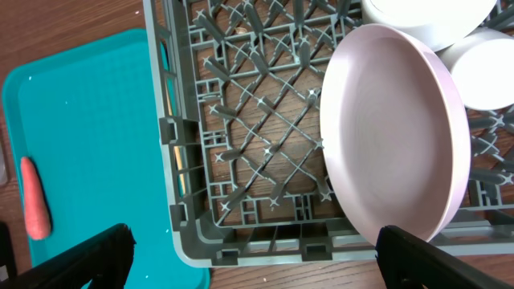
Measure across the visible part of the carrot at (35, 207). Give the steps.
Real size ≈ 13.2 cm
Edges: (29, 159), (39, 239)
Size in the image = √((39 − 29)² + (239 − 159)²) = 81 px
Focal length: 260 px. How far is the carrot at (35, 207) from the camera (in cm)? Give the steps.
Distance = focal length × real size / size in the image = 260 × 13.2 / 81 = 42.4 cm
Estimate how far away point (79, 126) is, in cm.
41.7
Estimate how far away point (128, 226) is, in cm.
40.1
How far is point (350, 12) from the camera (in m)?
0.320
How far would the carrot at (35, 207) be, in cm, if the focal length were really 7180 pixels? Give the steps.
Distance = focal length × real size / size in the image = 7180 × 13.2 / 81 = 1170.1 cm
